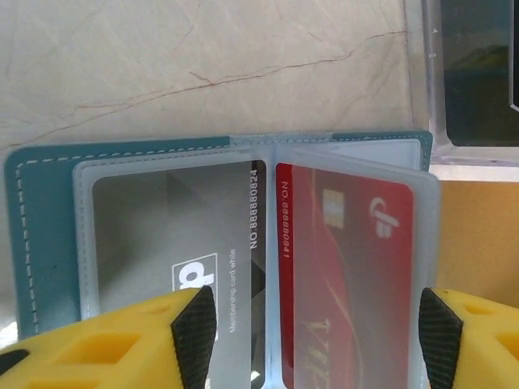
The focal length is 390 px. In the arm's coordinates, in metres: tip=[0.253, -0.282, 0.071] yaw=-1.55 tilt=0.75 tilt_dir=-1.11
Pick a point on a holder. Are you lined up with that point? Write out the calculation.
Holder: pixel (30, 221)
Where the gripper would land, going straight down: (227, 255)
Error right in the picture ≈ -0.050 m
Error up in the picture ≈ 0.021 m
Picture right, in the arm's axes = (cos(yaw), sin(yaw)) = (cos(-1.55), sin(-1.55)) = (0.021, -1.000)
Picture up, in the arm's axes = (-sin(yaw), cos(yaw)) = (1.000, 0.021)
Move = error right × picture right + error up × picture up = -0.050 × (0.021, -1.000) + 0.021 × (1.000, 0.021) = (0.020, 0.050) m
New position = tip + move = (0.253, -0.282) + (0.020, 0.050) = (0.273, -0.232) m
Distance to move = √(0.020² + 0.050²) = 0.054 m
Lined up (within 0.02 m)? 0.054 ≥ 0.02, so no
